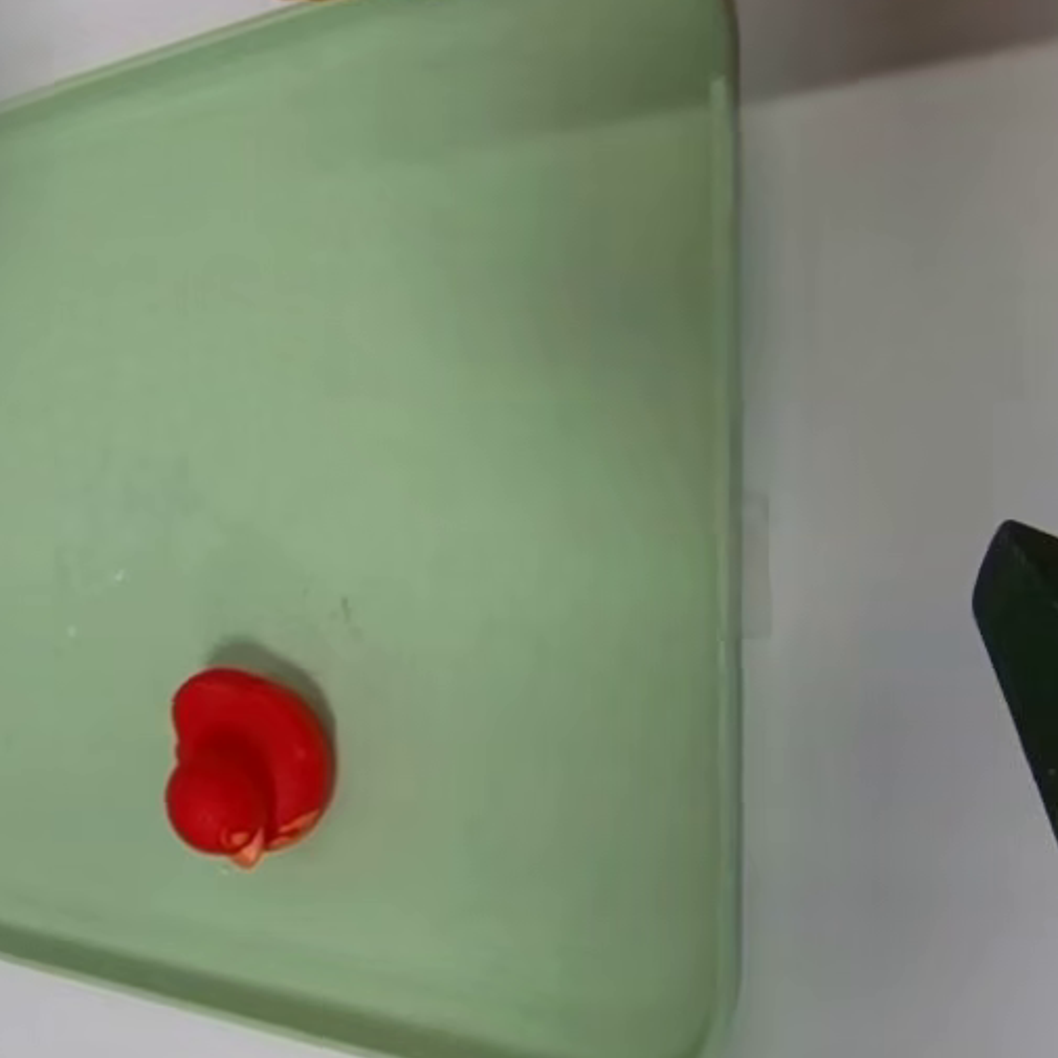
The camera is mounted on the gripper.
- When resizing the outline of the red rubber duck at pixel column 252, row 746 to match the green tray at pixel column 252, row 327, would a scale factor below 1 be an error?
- yes
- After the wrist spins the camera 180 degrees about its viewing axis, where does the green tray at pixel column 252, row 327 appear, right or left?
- right
